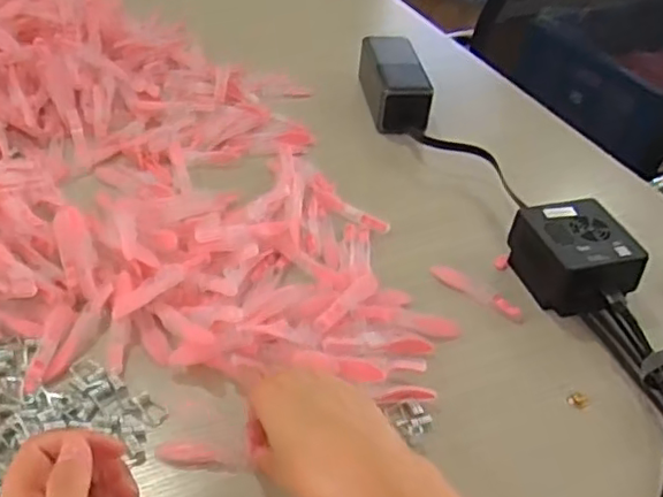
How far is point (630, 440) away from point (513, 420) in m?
0.07

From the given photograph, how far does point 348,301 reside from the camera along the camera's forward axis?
0.50 meters

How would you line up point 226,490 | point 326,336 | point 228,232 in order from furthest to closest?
point 228,232 → point 326,336 → point 226,490

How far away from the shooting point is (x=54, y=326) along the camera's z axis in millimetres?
470

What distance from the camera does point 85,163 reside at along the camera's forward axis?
622 mm

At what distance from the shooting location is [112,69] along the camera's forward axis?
2.305ft

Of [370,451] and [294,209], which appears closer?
[370,451]

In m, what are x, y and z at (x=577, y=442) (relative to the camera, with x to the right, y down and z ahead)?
(0.154, 0.122, 0.442)

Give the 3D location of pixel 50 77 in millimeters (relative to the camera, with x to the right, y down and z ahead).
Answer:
(-268, -163, 671)

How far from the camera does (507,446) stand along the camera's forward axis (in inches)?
17.20

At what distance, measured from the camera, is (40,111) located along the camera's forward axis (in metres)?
0.67

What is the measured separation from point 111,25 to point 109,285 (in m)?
0.38

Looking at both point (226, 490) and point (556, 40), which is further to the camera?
point (556, 40)

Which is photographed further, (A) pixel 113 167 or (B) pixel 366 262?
(A) pixel 113 167

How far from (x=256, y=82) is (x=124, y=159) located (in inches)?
7.49

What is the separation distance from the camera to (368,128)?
710 millimetres

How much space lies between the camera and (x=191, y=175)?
63.0 centimetres

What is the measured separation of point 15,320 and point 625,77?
1.50 m

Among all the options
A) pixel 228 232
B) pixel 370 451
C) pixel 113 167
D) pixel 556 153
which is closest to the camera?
pixel 370 451

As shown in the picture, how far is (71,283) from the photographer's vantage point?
19.57 inches

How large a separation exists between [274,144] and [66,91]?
0.20 meters

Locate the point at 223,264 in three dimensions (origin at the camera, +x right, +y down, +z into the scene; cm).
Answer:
(-7.9, 1.1, 51.6)

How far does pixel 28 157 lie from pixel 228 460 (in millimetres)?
360
